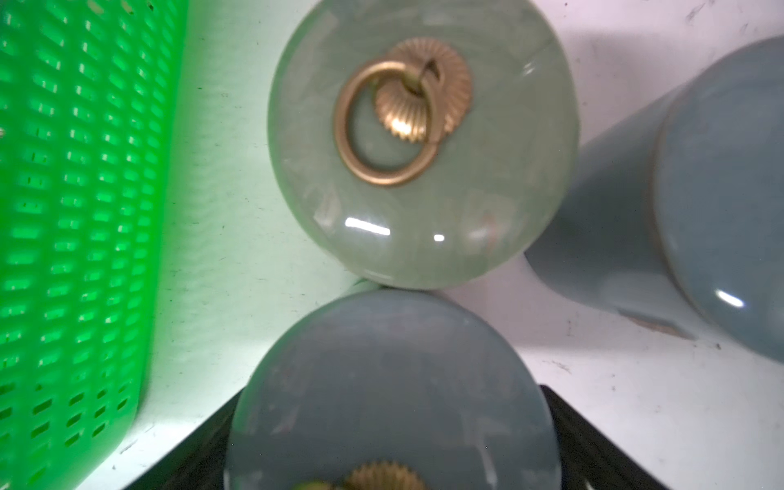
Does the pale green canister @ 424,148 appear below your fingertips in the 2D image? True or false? false
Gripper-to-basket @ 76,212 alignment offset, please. left by 122 mm; up by 50 mm
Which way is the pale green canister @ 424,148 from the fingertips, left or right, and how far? right by 6 mm
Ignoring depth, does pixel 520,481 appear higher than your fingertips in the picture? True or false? false
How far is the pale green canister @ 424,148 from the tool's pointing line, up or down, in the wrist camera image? up by 79 mm
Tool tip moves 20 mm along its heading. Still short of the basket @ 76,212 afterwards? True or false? true
